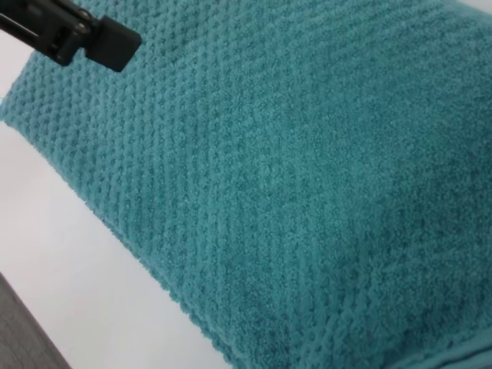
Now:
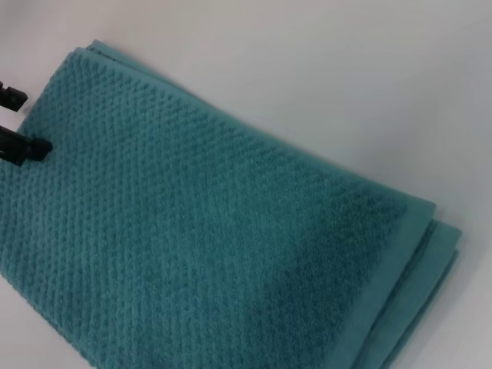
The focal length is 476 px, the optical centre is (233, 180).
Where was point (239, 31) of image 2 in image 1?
out of view
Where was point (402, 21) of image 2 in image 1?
out of view
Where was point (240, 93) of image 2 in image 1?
out of view
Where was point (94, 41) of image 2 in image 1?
out of view
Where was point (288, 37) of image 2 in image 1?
out of view
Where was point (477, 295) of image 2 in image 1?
out of view
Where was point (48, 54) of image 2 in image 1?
out of view
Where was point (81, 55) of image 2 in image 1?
out of view
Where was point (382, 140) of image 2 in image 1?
out of view
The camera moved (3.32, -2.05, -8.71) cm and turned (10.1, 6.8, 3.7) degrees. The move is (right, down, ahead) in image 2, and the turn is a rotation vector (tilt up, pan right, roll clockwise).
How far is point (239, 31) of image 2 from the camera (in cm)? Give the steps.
Match in image 1: out of view, so can't triangulate
Depth ≈ 33.4 cm
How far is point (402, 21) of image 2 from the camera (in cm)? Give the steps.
Match in image 1: out of view, so can't triangulate
Depth ≈ 30.7 cm
